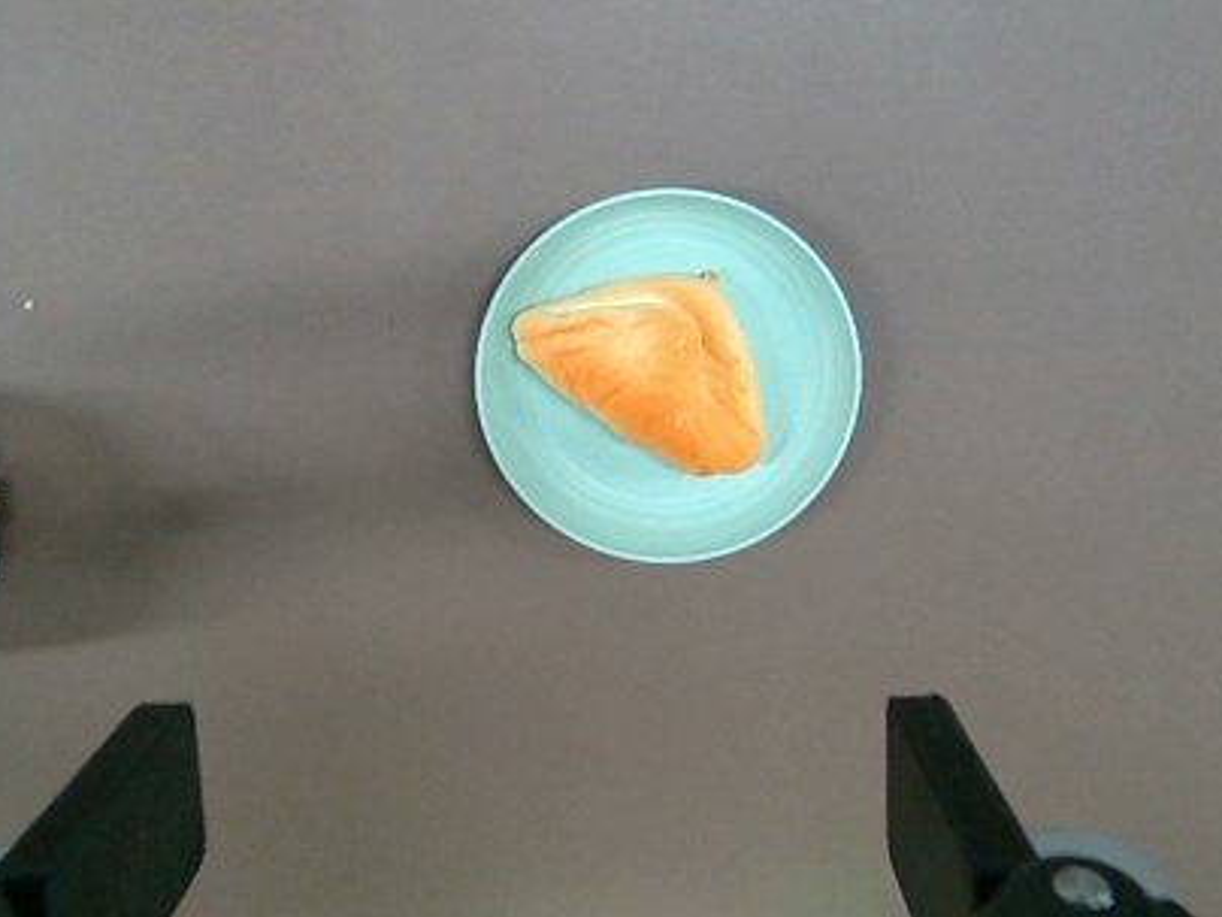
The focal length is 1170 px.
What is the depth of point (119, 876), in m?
0.12
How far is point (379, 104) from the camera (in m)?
0.60
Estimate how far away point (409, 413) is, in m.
0.63
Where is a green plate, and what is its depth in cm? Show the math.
Pixel: (603, 491)
Edges: (476, 375), (860, 375)
Apparent size = 860 - 476 = 384 px
Real size ≈ 20.0 cm
Depth = focal length * real size / apparent size = 1170 * 20.0 / 384 = 60.9 cm
